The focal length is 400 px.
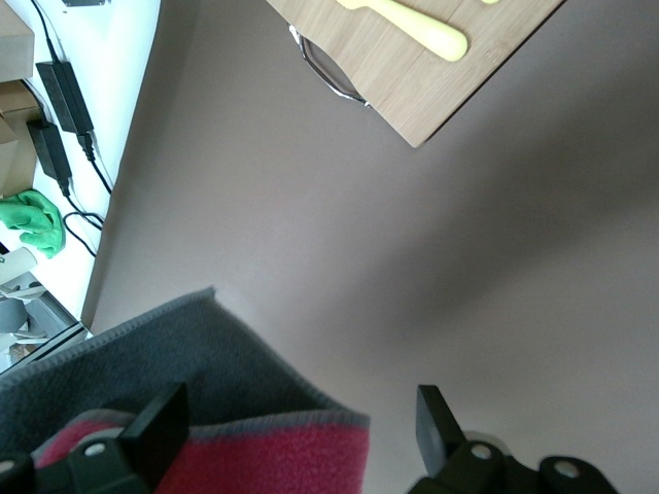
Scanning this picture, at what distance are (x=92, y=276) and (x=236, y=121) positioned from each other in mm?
714

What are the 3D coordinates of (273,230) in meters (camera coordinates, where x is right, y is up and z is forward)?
(-0.083, 0.026, 0.562)

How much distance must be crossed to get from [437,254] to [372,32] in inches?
9.29

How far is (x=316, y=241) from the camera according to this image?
1.738ft

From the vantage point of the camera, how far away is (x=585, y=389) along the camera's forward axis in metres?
0.437

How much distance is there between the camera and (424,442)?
136 mm

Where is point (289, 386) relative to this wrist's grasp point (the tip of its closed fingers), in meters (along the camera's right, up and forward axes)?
(-0.010, -0.007, 0.030)

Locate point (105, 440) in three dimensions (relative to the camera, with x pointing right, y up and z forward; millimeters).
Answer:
(-63, -54, 110)

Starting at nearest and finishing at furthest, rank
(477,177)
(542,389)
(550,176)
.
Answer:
1. (550,176)
2. (477,177)
3. (542,389)

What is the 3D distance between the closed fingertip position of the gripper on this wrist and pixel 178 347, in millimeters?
74

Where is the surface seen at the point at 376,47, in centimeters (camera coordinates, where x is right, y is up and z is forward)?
(4.0, 18.2, 35.8)

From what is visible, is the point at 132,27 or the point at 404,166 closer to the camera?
the point at 404,166

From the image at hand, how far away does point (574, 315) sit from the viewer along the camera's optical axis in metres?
0.401

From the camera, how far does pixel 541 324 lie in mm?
425

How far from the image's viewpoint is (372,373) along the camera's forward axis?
0.609 metres

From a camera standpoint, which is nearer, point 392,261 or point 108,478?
point 108,478

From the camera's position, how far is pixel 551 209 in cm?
36.2

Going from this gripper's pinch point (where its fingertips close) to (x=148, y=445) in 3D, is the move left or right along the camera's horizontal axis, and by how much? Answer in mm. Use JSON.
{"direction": "left", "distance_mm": 44}

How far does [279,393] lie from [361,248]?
1.056ft

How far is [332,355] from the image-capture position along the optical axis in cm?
63.9

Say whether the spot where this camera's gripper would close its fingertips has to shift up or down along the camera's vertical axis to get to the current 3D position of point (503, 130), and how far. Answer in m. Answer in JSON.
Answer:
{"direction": "up", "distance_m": 0.165}

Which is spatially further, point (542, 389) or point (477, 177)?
point (542, 389)

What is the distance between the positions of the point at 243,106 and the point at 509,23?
0.992 ft

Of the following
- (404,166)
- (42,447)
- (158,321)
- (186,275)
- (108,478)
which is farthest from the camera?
(186,275)

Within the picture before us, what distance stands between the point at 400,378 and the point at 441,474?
0.510 metres

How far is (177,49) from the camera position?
19.32 inches

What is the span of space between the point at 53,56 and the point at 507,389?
0.825 metres
